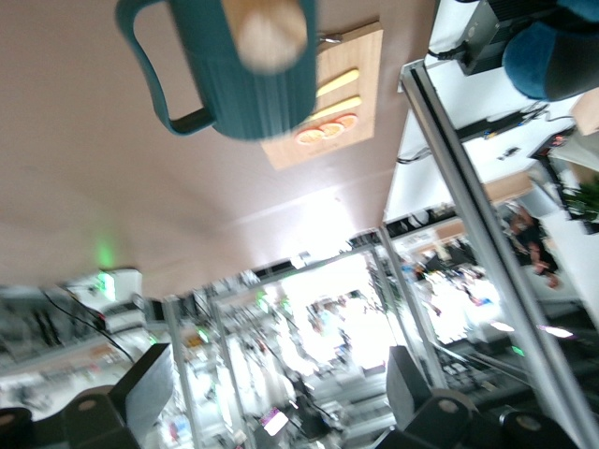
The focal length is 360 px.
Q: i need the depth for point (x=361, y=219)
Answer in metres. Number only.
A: 1.591
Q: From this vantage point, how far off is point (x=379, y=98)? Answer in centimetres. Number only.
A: 71.8
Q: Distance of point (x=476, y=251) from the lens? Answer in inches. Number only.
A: 22.6
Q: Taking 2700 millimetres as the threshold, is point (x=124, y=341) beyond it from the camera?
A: no
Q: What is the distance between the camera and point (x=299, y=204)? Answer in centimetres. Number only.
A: 115.3
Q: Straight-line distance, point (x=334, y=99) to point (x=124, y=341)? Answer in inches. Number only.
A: 38.9
